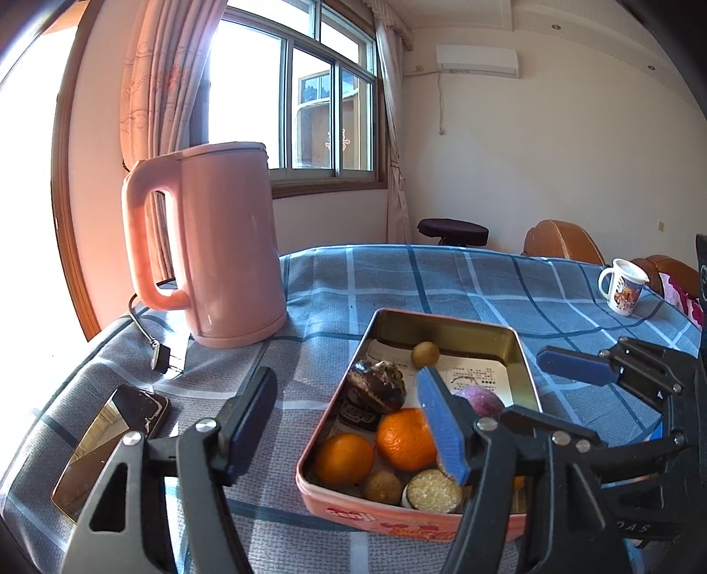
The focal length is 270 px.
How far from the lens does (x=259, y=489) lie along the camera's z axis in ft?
0.454

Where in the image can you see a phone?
[110,446]

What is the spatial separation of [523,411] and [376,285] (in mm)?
307

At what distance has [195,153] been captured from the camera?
0.662 ft

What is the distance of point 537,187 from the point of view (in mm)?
1797

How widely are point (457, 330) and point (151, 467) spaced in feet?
0.877

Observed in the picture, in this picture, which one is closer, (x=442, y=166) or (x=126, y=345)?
(x=126, y=345)

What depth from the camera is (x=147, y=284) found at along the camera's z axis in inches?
8.48

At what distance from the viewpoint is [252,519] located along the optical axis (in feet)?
0.386

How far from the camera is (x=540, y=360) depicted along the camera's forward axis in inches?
5.32

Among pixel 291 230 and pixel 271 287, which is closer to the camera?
pixel 271 287

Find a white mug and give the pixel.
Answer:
(623,287)

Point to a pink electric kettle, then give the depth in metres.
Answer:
(212, 247), 0.251 metres

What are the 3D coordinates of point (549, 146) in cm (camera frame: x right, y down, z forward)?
(179.3, -137.4, 157.0)

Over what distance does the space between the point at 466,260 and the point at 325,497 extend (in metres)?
0.425

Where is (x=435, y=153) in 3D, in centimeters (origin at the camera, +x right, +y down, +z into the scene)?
(84.6, -140.3, 217.3)

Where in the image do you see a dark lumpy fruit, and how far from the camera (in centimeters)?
(375,389), 16.1 centimeters

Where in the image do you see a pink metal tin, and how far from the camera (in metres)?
[446,325], 0.259 metres

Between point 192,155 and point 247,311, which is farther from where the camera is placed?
point 247,311

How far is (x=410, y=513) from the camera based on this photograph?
95 mm

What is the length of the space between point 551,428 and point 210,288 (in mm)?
306

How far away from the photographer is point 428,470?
13.0 centimetres
